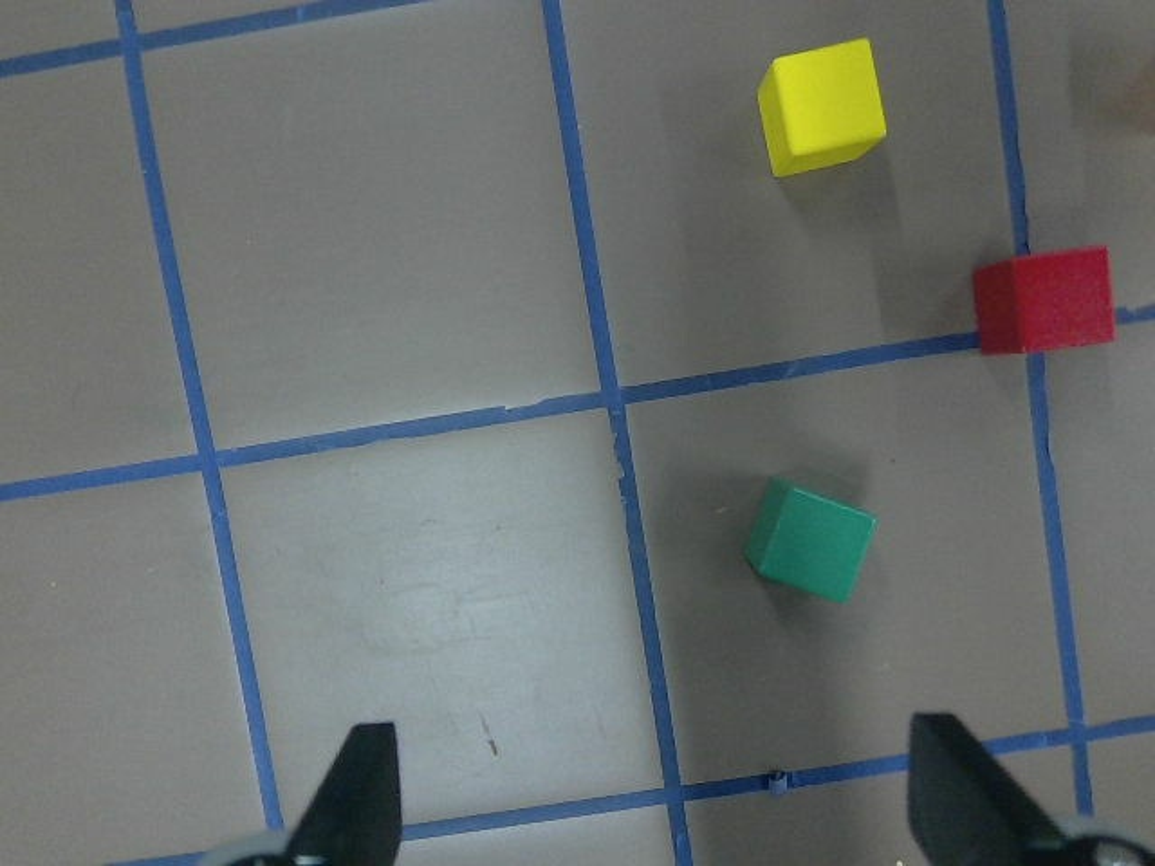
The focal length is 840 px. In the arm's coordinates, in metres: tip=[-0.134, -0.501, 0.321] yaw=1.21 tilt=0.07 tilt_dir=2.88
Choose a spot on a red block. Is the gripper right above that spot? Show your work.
Red block: pixel (1044, 302)
Going straight down, the gripper lands at: (613, 511)
Error right in the image ≈ 0.220 m
Error up in the image ≈ 0.110 m
Image right, in the arm's axes = (cos(yaw), sin(yaw)) = (cos(1.21), sin(1.21)) = (0.353, 0.936)
Image up, in the arm's axes = (-sin(yaw), cos(yaw)) = (-0.936, 0.353)
Move = error right × image right + error up × image up = 0.220 × (0.353, 0.936) + 0.110 × (-0.936, 0.353) = (-0.025, 0.245) m
New position = tip + move = (-0.134, -0.501) + (-0.025, 0.245) = (-0.159, -0.256) m
Length of the move = √((-0.025)² + 0.245²) = 0.246 m
Lined up (within 0.02 m)? 0.246 ≥ 0.02, so no
